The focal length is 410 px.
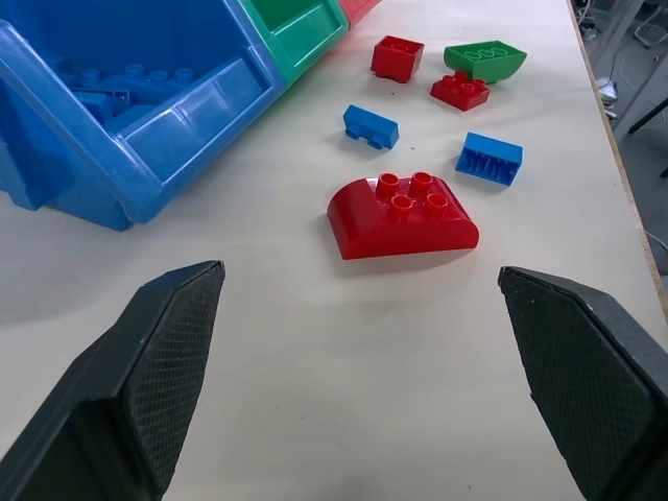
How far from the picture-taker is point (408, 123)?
0.274m

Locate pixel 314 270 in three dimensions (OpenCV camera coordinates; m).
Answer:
(-0.008, 0.008, 0.175)

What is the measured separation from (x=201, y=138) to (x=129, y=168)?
3.7 cm

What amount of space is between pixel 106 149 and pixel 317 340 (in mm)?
100

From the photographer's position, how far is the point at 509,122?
28.5 cm

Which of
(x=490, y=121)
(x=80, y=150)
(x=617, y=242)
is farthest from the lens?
(x=490, y=121)

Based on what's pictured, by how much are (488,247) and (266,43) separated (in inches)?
6.19

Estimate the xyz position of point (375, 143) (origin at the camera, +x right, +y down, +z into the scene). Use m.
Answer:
(0.025, -0.065, 0.246)

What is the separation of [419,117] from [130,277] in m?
0.209

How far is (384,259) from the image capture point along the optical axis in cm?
18.3

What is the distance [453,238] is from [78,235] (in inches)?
6.46

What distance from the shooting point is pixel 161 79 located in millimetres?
223

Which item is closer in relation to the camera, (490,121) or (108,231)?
(108,231)

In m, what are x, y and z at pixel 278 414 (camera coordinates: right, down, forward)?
(-0.017, 0.049, 0.124)

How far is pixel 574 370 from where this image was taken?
73 mm

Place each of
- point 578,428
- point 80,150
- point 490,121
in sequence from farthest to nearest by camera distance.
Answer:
point 490,121
point 80,150
point 578,428

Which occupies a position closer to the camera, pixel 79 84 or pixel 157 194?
pixel 157 194

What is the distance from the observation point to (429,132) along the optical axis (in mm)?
268

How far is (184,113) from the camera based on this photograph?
6.69 inches

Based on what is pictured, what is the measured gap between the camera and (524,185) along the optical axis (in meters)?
0.233

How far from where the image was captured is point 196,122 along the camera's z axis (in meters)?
0.174

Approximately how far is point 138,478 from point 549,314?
7.9 cm

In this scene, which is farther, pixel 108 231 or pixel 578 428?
pixel 108 231
